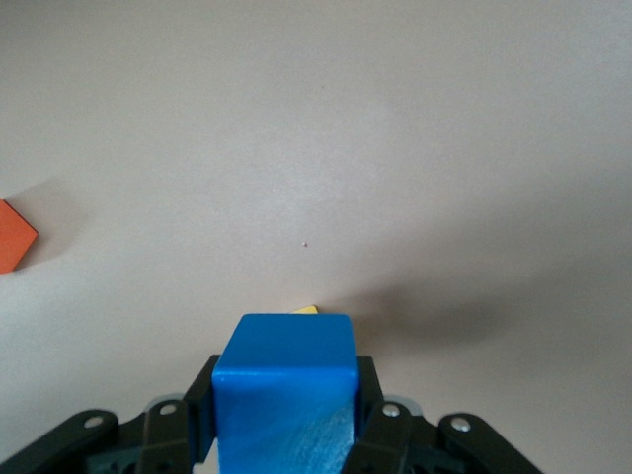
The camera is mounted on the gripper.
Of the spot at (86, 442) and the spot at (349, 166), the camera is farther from the spot at (349, 166).
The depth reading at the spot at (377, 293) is 12 in.
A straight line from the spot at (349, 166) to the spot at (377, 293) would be 4 in long.
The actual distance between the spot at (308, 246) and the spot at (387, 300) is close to 3 in.
